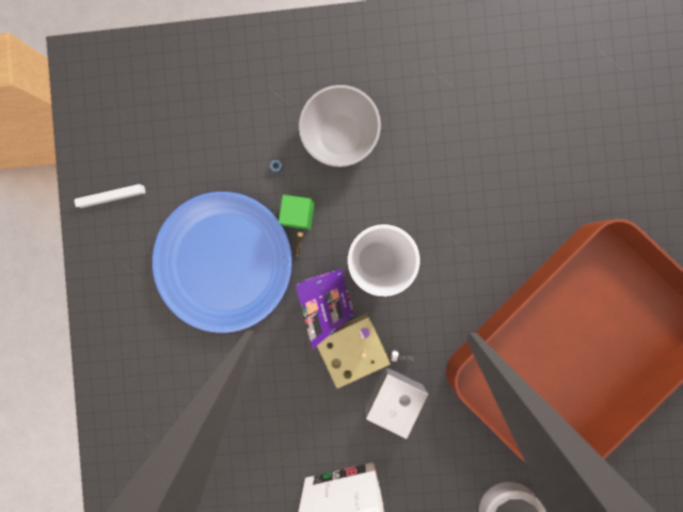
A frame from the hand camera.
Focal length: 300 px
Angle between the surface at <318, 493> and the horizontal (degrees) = 90
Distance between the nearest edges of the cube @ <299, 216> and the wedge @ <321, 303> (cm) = 7.0
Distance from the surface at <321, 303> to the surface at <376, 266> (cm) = 11.9
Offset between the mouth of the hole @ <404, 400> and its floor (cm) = 1.5
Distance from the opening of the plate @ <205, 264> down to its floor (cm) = 1.2
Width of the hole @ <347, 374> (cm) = 1.3
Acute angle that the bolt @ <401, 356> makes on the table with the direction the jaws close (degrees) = 7
